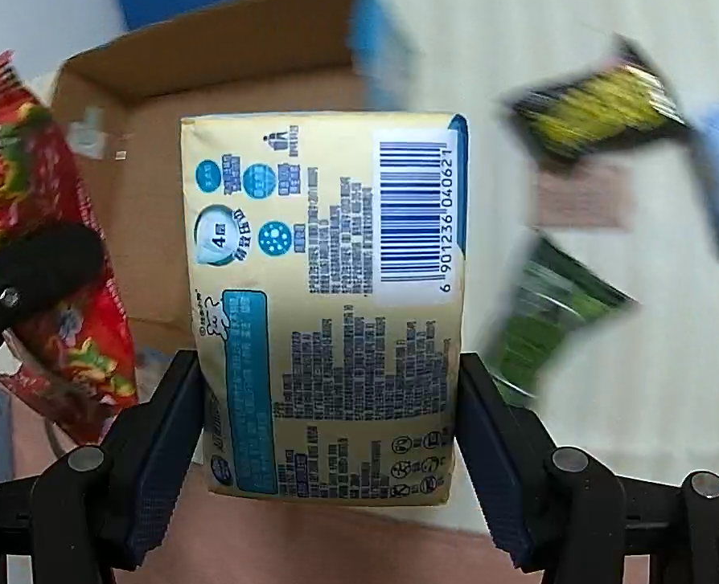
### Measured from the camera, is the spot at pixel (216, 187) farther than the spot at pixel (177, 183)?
no

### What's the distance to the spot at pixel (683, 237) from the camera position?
Around 11.0 in.

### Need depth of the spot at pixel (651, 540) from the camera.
Roughly 2.6 in from the viewpoint.

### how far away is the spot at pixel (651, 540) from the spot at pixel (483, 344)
Straight line: 10.5 in.

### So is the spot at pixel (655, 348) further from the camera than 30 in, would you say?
no

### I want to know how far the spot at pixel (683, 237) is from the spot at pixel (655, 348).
Roughly 3.0 in in a straight line.

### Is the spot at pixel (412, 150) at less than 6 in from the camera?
yes

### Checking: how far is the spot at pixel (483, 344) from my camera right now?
Its depth is about 13.0 in.

